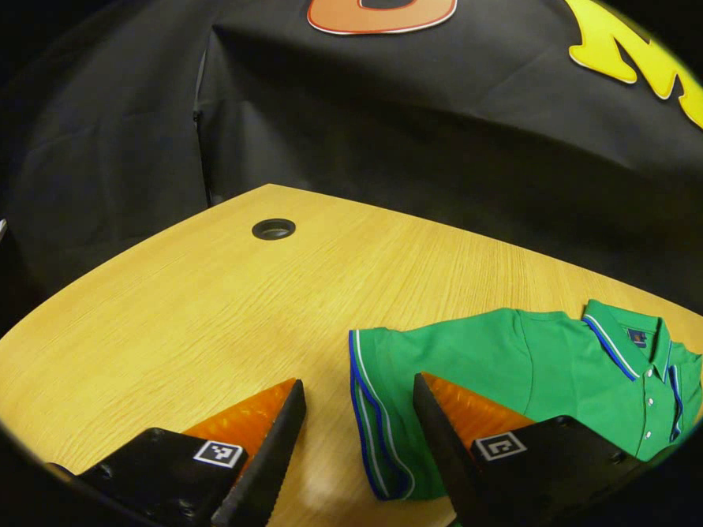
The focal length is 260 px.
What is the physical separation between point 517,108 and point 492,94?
3.6cm

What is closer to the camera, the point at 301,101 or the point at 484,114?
the point at 484,114

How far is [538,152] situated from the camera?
0.745 ft

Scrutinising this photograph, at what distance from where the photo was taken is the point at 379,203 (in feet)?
1.200

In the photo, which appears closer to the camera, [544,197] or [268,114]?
[544,197]

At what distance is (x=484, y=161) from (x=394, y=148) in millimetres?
122

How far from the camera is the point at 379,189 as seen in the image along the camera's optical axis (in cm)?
35.4

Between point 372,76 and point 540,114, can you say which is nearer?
point 540,114

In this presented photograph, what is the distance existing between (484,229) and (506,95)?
0.717ft

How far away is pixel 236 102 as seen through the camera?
1.233 ft

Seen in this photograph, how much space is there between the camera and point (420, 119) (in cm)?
27.4

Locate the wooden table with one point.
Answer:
[188, 319]

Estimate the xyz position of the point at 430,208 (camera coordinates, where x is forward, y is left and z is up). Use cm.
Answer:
(33.8, -11.1, 8.8)

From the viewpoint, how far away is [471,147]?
10.55 inches

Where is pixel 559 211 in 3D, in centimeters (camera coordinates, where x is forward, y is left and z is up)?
(25.4, -28.4, 8.1)

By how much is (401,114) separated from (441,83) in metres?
0.078

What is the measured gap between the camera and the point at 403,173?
12.82 inches

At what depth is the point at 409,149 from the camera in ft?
0.993
